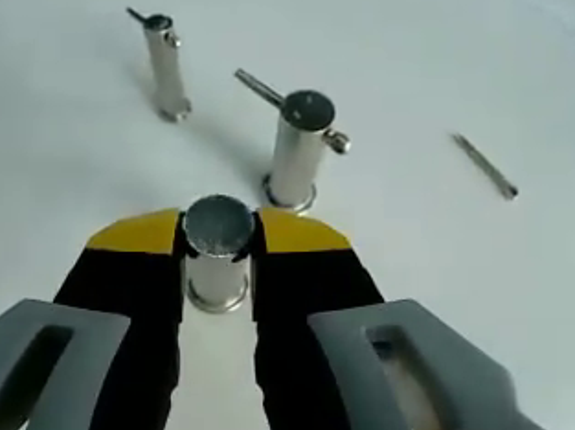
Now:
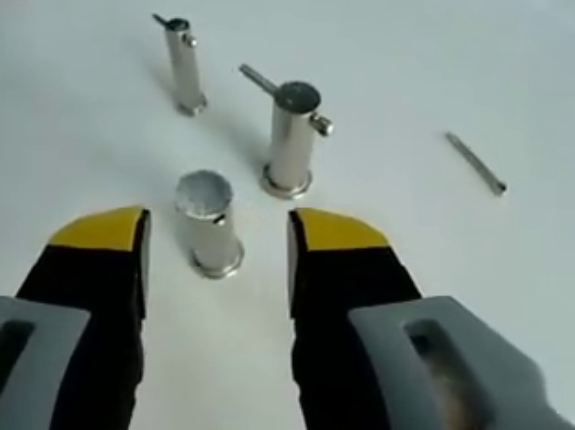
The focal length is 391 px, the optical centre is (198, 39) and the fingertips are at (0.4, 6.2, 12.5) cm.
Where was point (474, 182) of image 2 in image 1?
[484, 187]
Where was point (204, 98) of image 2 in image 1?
[189, 102]
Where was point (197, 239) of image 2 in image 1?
[198, 271]
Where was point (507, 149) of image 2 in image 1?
[511, 147]
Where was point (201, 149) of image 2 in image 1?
[188, 161]
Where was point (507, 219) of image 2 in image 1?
[518, 225]
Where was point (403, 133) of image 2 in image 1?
[407, 136]
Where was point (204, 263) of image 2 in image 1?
[204, 296]
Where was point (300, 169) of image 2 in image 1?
[304, 184]
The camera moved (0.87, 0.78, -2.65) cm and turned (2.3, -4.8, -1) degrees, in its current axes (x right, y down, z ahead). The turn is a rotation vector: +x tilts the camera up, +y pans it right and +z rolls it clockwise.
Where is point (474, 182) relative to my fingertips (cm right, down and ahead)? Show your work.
Same point in image 1: (484, 187)
Lens distortion: too large to triangulate
Depth by eye ≈ 16.8 cm
Right of the camera ≈ 15.5 cm
Down from the camera ≈ 8.0 cm
From the fingertips = (right, down, depth) − fingertips = (15.5, 8.0, 16.8) − (0.4, 6.2, 12.5) = (15.1, 1.8, 4.3) cm
Would the fingertips close on that exact spot? no
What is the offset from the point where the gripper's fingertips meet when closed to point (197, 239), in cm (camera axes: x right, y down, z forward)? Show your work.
Same point in image 1: (198, 271)
Lens distortion: too large to triangulate
Depth by eye ≈ 13.1 cm
Right of the camera ≈ 0.0 cm
Down from the camera ≈ 7.4 cm
From the fingertips = (right, down, depth) − fingertips = (0.0, 7.4, 13.1) − (0.4, 6.2, 12.5) = (-0.4, 1.2, 0.6) cm
Would the fingertips close on that exact spot? maybe
